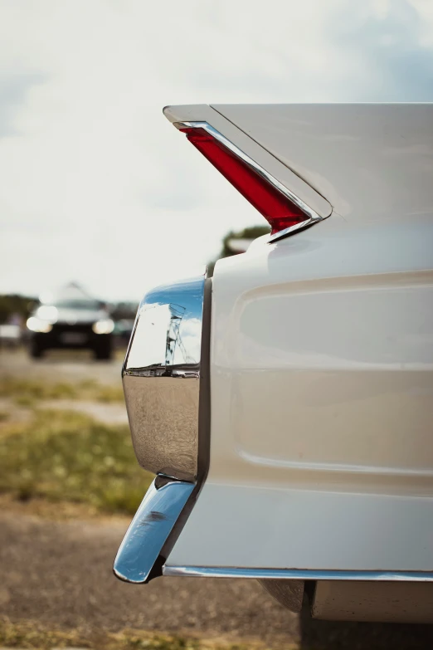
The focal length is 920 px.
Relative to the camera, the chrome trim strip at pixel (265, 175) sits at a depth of 65.3 inches.
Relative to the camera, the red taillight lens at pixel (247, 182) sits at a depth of 66.0 inches.
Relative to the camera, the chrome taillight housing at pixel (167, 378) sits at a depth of 62.8 inches.
